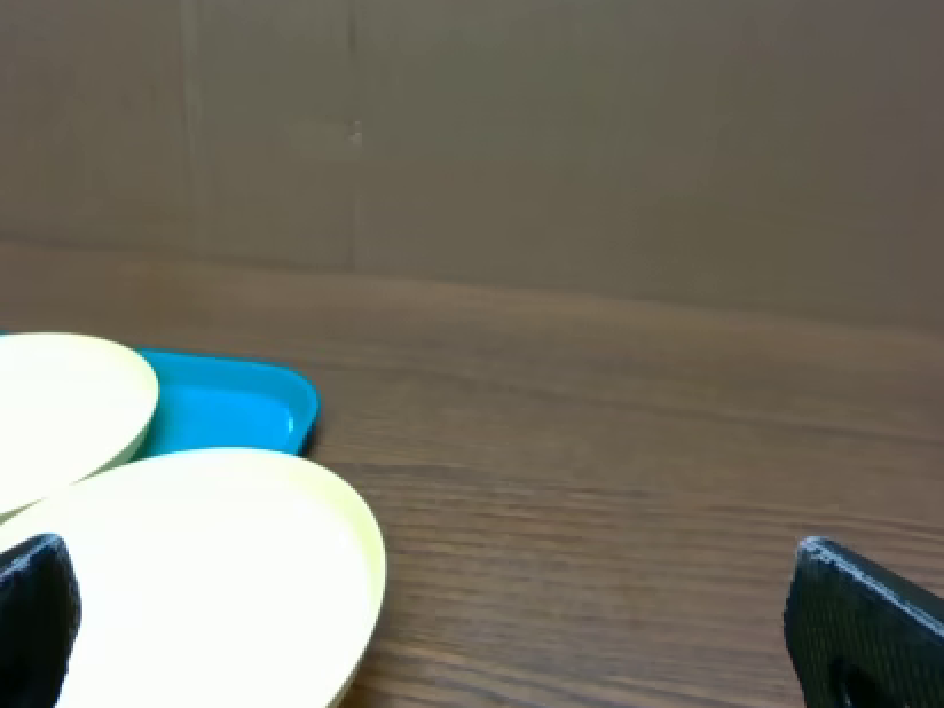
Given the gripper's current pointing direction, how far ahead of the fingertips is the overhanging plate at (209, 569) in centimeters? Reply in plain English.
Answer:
Something like 17.7 cm.
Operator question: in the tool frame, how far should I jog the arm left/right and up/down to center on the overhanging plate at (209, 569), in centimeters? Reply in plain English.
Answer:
To center the overhanging plate at (209, 569) on the tool axis, the gripper moves 9.8 cm to the left and 17.1 cm down.
